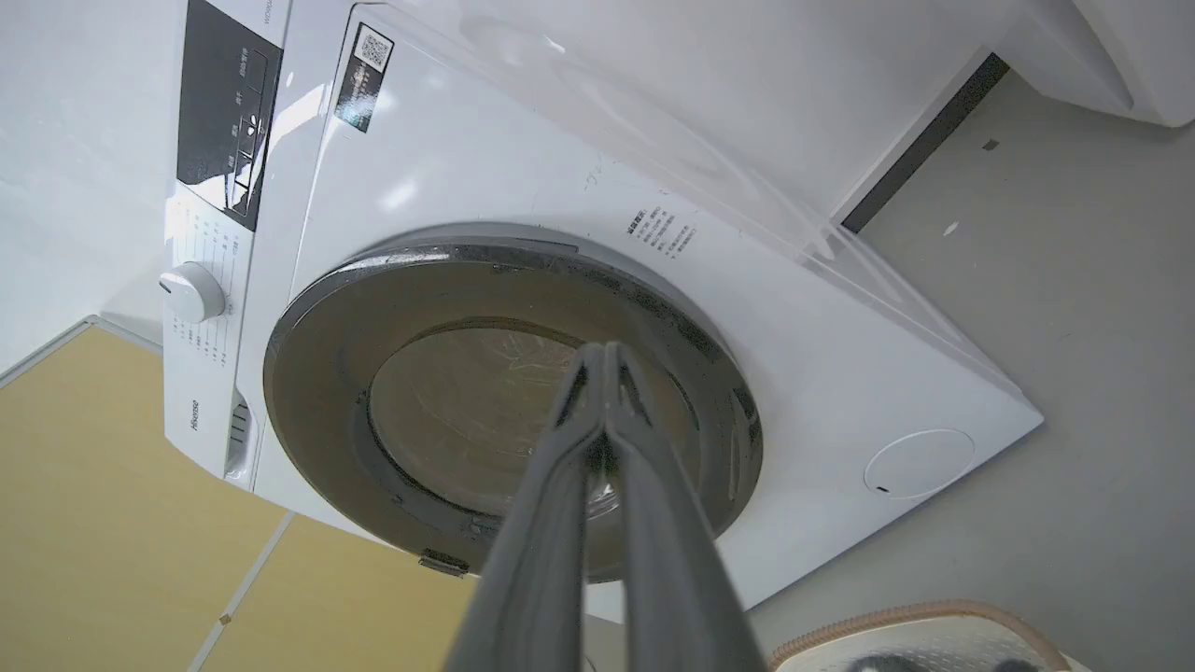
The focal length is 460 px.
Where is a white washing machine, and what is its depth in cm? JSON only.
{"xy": [454, 211], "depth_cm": 35.1}
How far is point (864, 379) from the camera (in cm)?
41.8
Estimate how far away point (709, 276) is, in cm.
36.7
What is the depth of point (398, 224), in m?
0.362
